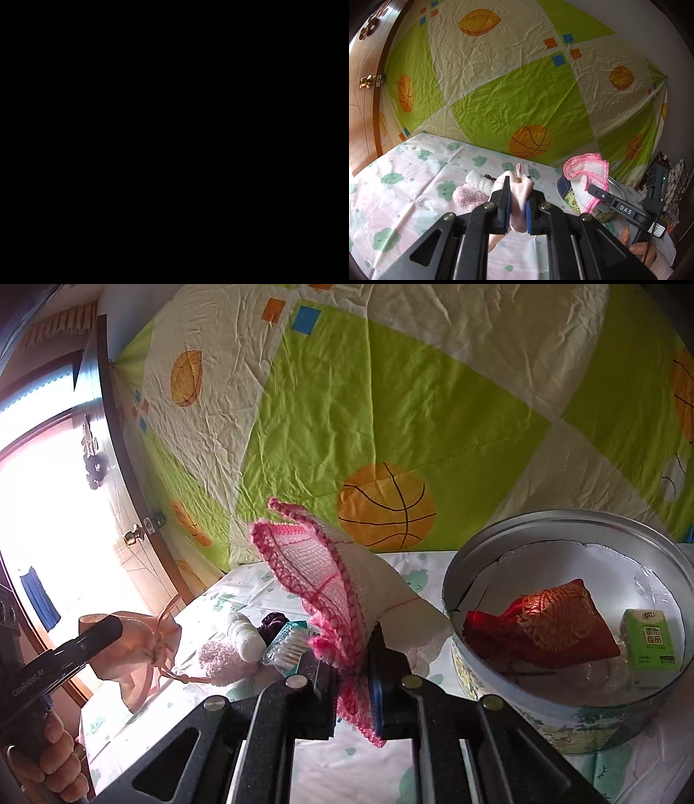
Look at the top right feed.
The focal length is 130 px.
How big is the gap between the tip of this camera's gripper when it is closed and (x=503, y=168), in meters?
0.296

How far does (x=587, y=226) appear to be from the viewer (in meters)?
0.055

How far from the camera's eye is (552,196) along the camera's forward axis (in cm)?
35.7

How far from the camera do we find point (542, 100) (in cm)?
38.9

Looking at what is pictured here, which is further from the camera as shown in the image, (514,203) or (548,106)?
(548,106)

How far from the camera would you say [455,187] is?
0.274 meters

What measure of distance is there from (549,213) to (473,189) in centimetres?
20.1

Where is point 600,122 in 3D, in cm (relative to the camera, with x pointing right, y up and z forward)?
(31.6, 9.6, 42.6)

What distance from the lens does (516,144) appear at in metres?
0.462

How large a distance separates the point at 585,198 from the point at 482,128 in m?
0.366

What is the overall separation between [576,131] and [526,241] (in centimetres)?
38.3

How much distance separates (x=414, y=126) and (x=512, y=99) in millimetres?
446

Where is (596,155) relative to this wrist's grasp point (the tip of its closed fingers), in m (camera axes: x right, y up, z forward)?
(0.149, 0.018, 0.084)

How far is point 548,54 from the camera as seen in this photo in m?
0.329

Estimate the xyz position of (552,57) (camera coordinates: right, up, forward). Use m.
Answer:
(0.110, 0.280, 0.333)

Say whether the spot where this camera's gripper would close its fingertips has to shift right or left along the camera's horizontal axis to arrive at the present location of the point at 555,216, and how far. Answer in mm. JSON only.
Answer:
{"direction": "right", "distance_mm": 22}

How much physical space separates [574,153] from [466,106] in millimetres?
442

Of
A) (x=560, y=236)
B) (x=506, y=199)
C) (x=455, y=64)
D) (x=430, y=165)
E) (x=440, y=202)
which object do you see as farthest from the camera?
(x=455, y=64)

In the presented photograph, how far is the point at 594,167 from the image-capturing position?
0.708 ft

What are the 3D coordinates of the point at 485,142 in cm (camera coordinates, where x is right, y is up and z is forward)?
(-11.5, 1.5, 46.7)

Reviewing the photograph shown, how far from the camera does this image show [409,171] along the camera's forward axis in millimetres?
250

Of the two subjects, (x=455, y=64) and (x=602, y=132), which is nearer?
(x=455, y=64)

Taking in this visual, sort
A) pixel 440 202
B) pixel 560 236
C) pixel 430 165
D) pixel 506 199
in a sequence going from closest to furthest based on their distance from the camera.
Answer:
1. pixel 560 236
2. pixel 506 199
3. pixel 440 202
4. pixel 430 165

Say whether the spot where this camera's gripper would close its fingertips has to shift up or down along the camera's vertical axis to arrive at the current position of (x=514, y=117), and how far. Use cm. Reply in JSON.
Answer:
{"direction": "up", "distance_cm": 13.1}

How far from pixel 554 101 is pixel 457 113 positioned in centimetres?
32.6

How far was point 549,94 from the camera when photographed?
382mm

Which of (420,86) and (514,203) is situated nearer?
(514,203)
